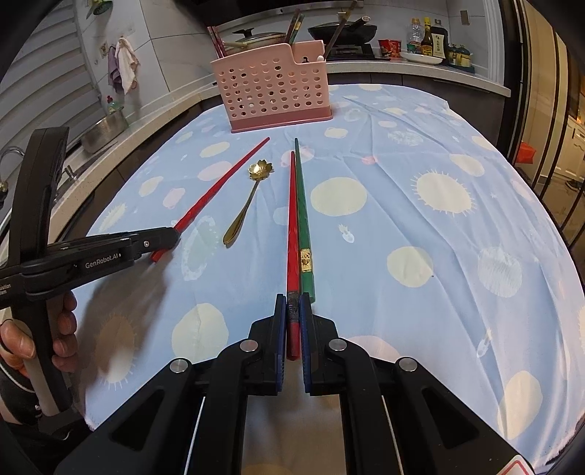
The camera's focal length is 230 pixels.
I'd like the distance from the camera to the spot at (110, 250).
~0.109 m

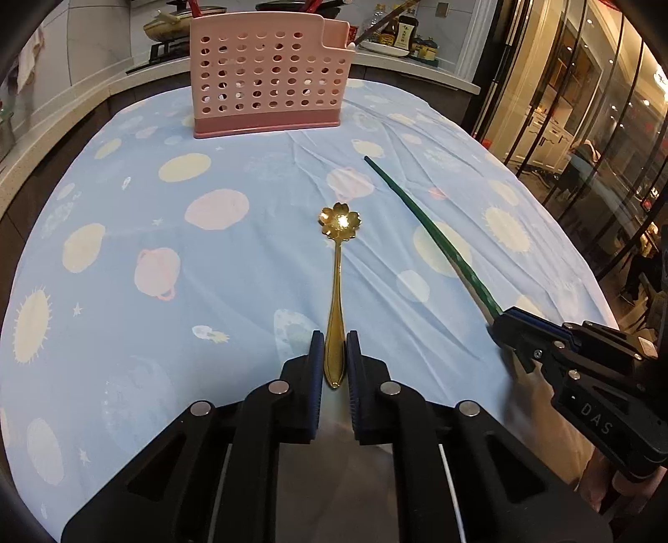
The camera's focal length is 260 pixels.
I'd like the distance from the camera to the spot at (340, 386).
~0.115 m

